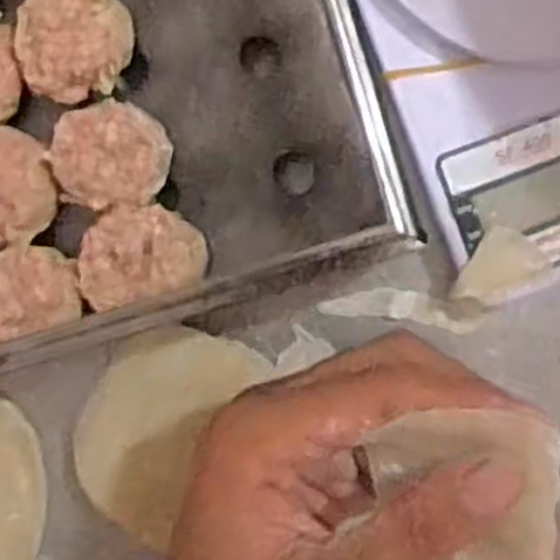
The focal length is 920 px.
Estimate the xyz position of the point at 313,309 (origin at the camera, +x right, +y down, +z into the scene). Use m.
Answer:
(0.014, 0.011, 0.376)

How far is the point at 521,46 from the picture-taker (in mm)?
331

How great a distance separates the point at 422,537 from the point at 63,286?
0.16 m

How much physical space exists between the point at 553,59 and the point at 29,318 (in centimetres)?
21.3

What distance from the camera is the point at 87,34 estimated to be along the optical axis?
34.2cm

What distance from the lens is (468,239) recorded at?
350 mm

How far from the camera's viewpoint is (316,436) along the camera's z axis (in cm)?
26.9

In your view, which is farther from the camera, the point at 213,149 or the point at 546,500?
the point at 213,149

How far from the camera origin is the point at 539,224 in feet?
1.14

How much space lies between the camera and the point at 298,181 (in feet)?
1.16

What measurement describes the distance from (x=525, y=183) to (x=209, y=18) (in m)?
0.14

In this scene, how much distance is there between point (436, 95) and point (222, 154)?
3.40 inches

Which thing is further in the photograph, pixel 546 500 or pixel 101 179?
pixel 101 179

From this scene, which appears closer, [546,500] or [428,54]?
[546,500]

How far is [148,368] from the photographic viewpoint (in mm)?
362

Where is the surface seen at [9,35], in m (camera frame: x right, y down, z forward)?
(-0.103, -0.094, 0.354)

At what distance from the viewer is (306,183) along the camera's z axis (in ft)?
1.16

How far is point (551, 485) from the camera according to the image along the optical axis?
0.27m

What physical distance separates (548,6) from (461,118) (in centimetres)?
5.4

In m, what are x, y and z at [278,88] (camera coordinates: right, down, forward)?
(-0.001, -0.074, 0.353)
